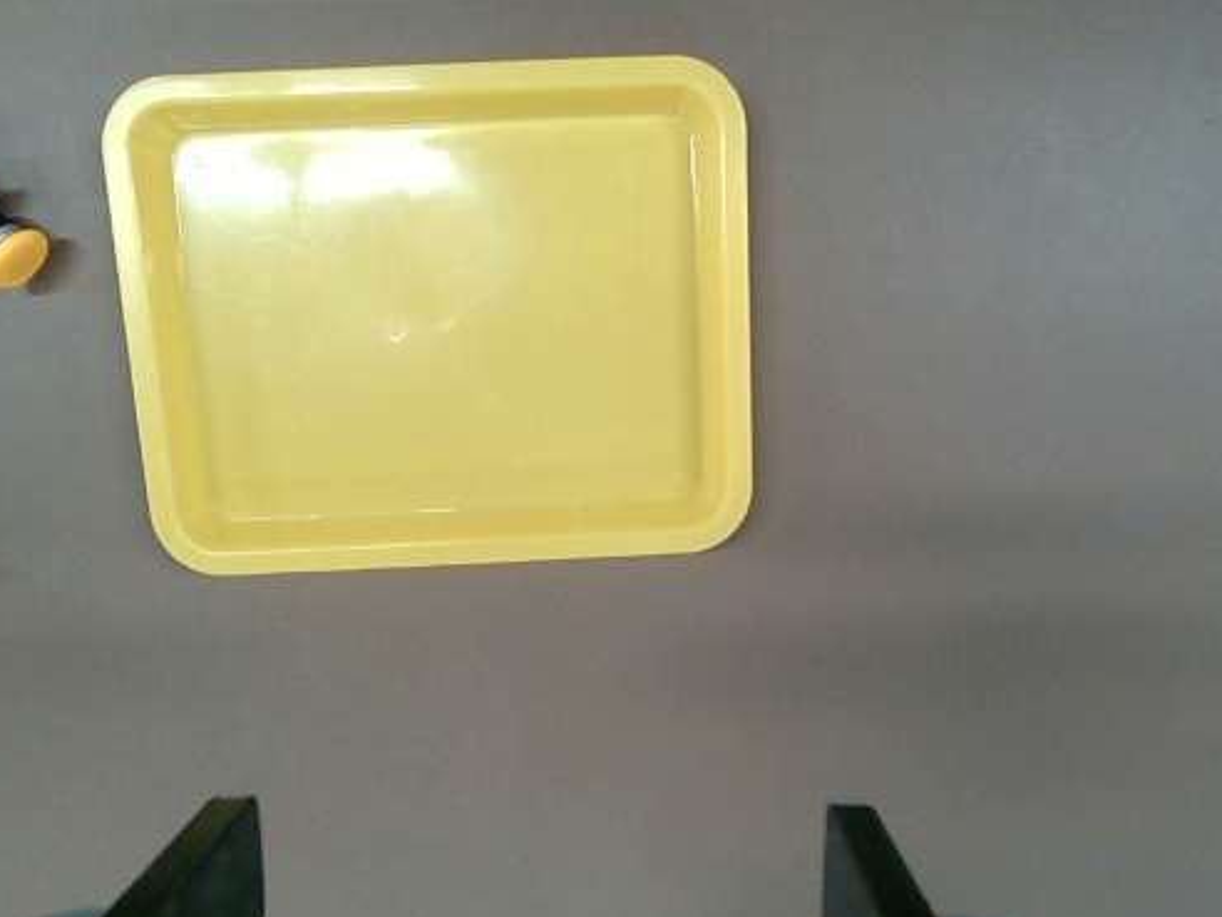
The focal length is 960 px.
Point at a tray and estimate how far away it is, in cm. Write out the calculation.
Pixel: (435, 299)
Edges: (129, 327), (747, 303)
Apparent span = √((747 - 129)² + (327 - 303)²) = 618 px
True span ≈ 33.1 cm
Depth = focal length × true span / apparent span = 960 × 33.1 / 618 = 51.4 cm
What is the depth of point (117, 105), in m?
0.487
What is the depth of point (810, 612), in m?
0.577
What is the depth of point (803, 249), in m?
0.540
